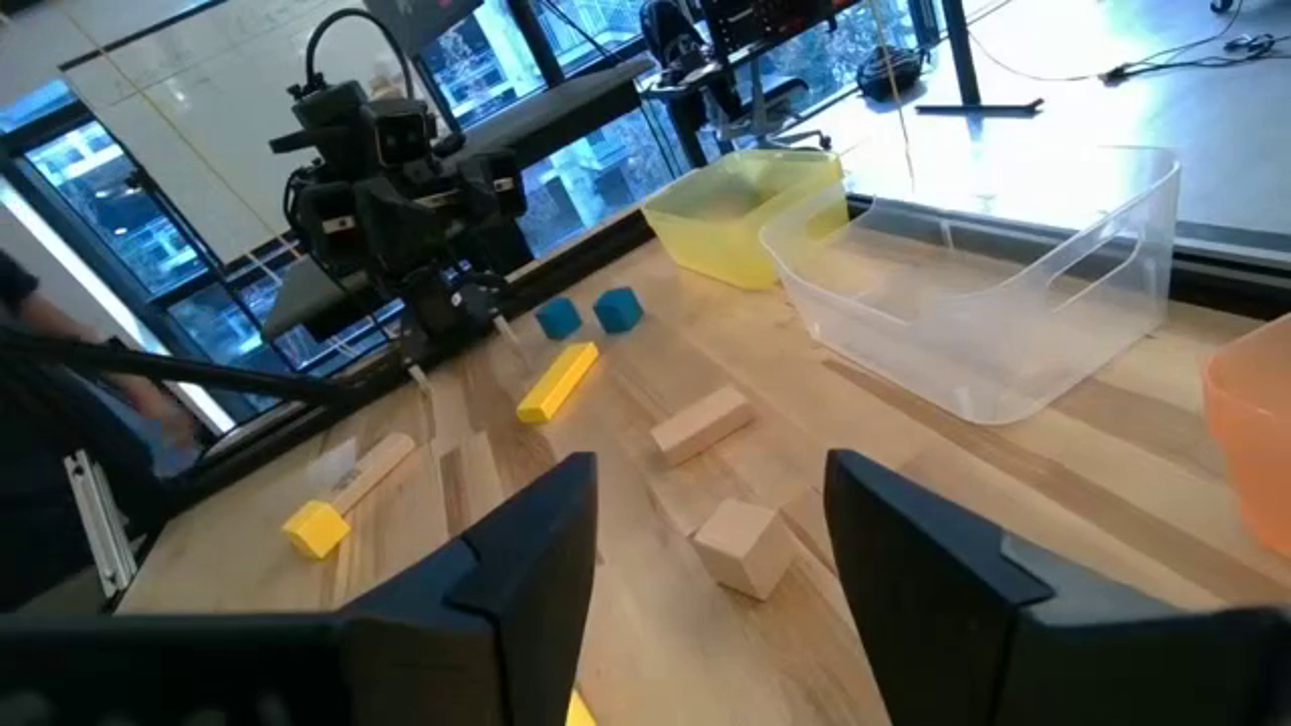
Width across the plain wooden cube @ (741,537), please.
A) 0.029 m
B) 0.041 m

B)

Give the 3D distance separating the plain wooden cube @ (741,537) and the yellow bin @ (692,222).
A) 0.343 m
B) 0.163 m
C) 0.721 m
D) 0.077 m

A)

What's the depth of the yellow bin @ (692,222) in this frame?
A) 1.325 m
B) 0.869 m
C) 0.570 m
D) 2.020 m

C)

